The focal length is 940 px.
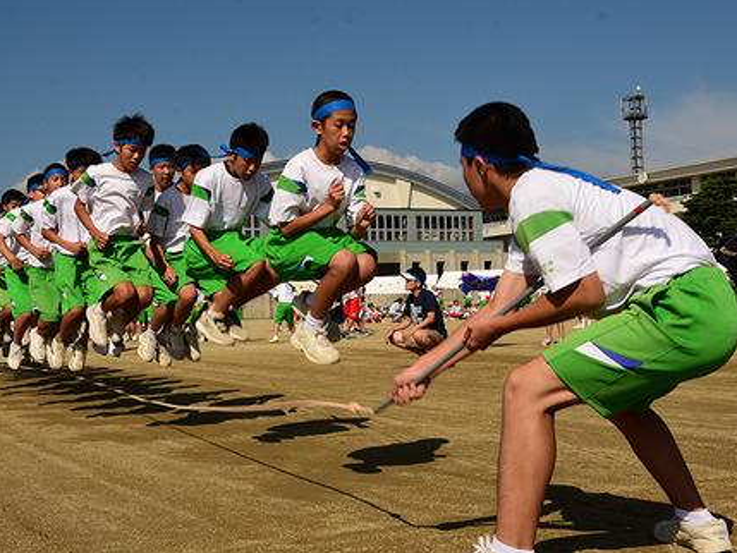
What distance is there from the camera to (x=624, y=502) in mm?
5488

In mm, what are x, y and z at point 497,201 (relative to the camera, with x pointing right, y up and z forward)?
(583, 339, 4298)

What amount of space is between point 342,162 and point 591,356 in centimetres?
548

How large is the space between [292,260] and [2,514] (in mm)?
4365

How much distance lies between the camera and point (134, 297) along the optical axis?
11.1 metres

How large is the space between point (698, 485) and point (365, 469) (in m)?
2.26

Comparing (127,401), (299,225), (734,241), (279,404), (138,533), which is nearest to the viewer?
(138,533)

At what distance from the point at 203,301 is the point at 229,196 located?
1.68 meters

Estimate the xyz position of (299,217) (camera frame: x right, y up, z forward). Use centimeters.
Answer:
(-66, 57, 903)

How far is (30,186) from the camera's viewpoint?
46.4 feet

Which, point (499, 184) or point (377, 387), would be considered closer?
point (499, 184)

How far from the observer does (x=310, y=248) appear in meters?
9.16

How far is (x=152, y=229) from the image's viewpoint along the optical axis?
1137cm

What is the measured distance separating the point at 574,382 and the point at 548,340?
70.6 feet

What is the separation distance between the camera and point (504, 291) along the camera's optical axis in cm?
435

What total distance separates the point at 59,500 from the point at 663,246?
3956mm

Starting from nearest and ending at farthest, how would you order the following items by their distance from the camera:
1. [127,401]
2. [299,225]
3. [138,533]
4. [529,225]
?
1. [529,225]
2. [138,533]
3. [299,225]
4. [127,401]

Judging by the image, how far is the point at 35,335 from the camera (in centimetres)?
1303

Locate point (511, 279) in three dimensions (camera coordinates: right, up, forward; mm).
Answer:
(654, -12, 4356)

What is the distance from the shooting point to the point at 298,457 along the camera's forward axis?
7410 millimetres

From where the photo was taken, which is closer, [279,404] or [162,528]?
[162,528]

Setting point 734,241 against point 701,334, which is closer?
point 701,334

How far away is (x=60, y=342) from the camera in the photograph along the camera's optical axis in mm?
12653
